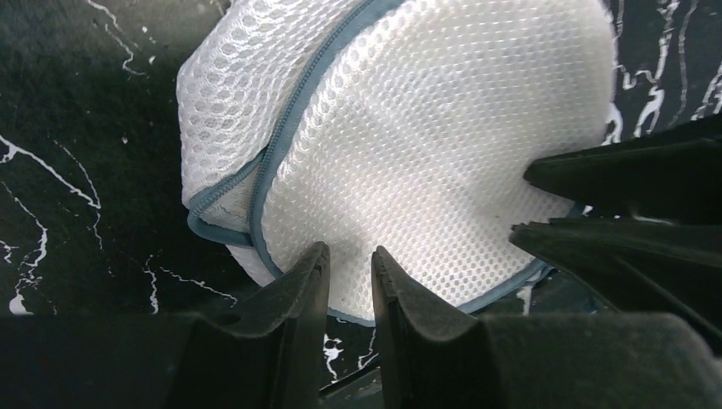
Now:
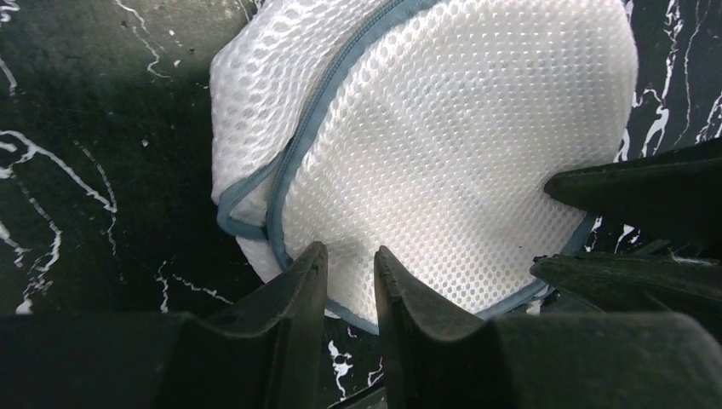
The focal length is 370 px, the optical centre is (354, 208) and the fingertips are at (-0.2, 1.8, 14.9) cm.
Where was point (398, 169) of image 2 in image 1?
[383, 167]
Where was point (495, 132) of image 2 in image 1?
[478, 122]
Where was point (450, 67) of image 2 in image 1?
[426, 63]
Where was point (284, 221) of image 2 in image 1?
[264, 229]
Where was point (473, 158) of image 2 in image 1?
[459, 150]
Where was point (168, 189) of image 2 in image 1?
[150, 185]
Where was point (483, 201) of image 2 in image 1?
[472, 192]
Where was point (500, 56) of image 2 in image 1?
[475, 47]
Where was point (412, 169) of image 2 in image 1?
[398, 167]
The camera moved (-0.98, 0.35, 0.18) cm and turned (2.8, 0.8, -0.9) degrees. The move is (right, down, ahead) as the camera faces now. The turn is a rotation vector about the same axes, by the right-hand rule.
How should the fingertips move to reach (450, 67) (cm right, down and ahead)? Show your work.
In image 1: (426, 63)
Lens distortion: small
Without the rotation = (426, 63) rotated by (-2.8, -0.8, 0.9) degrees = (422, 85)
Shift in x = 422 - 450 = -28 px
Pixels from centre = 422 - 354 = 68 px
Depth = (focal length * move right - pixels from centre * move ahead) / shift = (370 * (-0.98) - 68 * 0.18) / (-28) = (-362.6 - 12.24) / (-28) = -374.84 / (-28) = 13.4 cm
Right of the camera = (x - centre x) * depth / focal length = (450 - 354) * 13.4 / 370 = 3.5 cm
Down from the camera = (y - centre y) * depth / focal length = (67 - 208) * 13.4 / 370 = -5.1 cm
Offset = (right, down, depth) - fingertips = (3.5, -5.1, 13.4) - (-0.2, 1.8, 14.9) = (3.7, -6.9, -1.5) cm
Would the fingertips close on that exact spot? no
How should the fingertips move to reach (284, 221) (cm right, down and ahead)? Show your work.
In image 1: (264, 229)
Lens distortion: small
Without the rotation = (264, 229) rotated by (-2.8, -0.8, 0.9) degrees = (258, 246)
Shift in x = 258 - 284 = -26 px
Pixels from centre = 258 - 354 = -96 px
Depth = (focal length * move right - pixels from centre * move ahead) / shift = (370 * (-0.98) - (-96) * 0.18) / (-26) = (-362.6 - (-17.28)) / (-26) = -345.32 / (-26) = 13.3 cm
Right of the camera = (x - centre x) * depth / focal length = (284 - 354) * 13.3 / 370 = -2.5 cm
Down from the camera = (y - centre y) * depth / focal length = (221 - 208) * 13.3 / 370 = 0.5 cm
Offset = (right, down, depth) - fingertips = (-2.5, 0.5, 13.3) - (-0.2, 1.8, 14.9) = (-2.3, -1.3, -1.6) cm
Would the fingertips close on that exact spot? no
